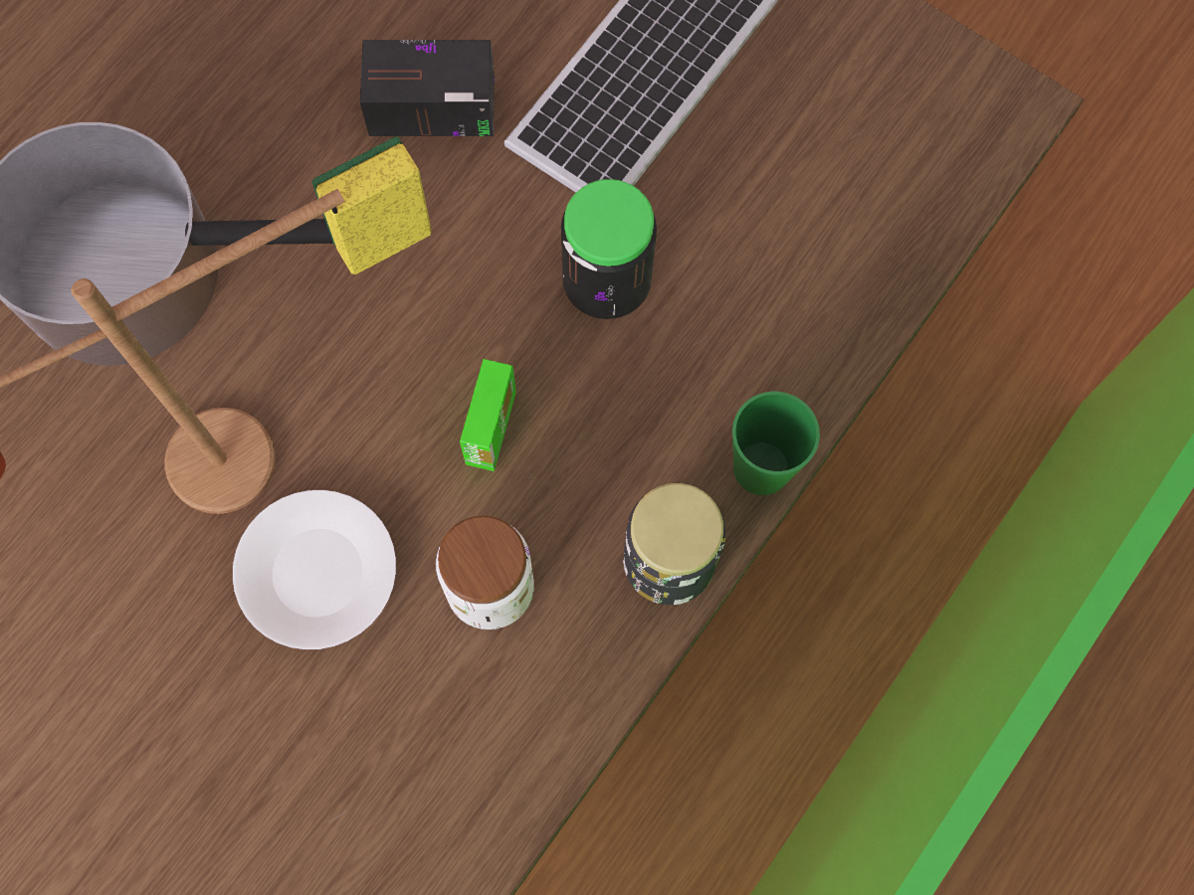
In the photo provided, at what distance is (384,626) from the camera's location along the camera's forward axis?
1.391 metres

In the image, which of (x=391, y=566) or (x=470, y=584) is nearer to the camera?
(x=470, y=584)

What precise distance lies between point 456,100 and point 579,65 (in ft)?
0.483

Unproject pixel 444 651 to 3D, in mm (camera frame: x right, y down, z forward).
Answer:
(-138, 185, 1385)

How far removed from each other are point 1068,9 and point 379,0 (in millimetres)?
1186

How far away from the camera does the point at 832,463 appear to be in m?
2.080

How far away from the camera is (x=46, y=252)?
149.1cm

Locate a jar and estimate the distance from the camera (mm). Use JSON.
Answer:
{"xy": [486, 572], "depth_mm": 1283}

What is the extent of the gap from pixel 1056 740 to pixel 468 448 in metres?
0.998

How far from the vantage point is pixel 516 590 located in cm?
129.7

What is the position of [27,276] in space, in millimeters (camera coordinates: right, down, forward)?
(-553, -166, 1483)

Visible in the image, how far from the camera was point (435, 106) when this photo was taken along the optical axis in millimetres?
1479

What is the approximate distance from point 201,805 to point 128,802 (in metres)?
0.064

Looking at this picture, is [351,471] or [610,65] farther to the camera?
[610,65]

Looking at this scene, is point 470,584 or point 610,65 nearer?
point 470,584

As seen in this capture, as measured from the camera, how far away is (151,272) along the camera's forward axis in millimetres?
1485

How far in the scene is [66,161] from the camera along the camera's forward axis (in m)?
1.455

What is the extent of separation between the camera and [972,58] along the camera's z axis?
5.142 ft
